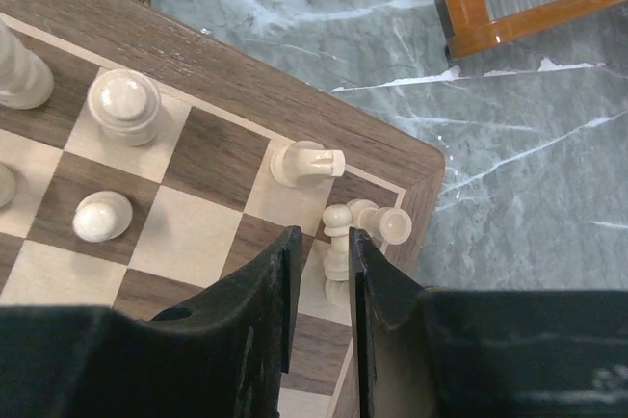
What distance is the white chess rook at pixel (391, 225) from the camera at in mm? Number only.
148
